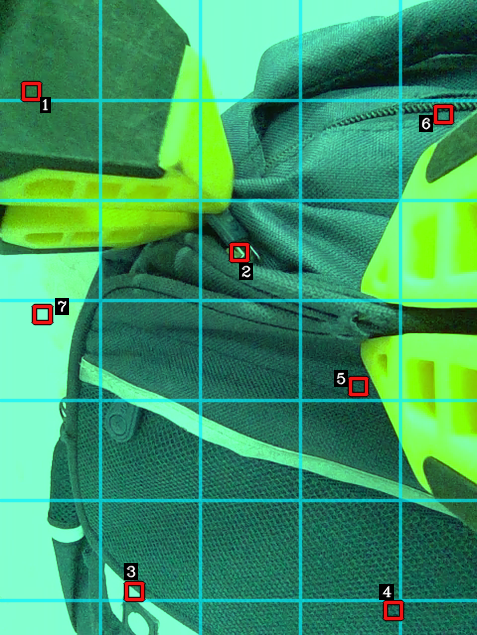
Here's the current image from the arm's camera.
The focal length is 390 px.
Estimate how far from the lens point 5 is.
4.8 inches.
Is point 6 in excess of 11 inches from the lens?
No.
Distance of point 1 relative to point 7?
11.2 inches.
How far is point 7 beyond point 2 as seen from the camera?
8.2 inches.
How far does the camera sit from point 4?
5.5 inches.
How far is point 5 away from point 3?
6.7 inches.
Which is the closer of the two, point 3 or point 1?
Point 1.
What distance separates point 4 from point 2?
5.4 inches.
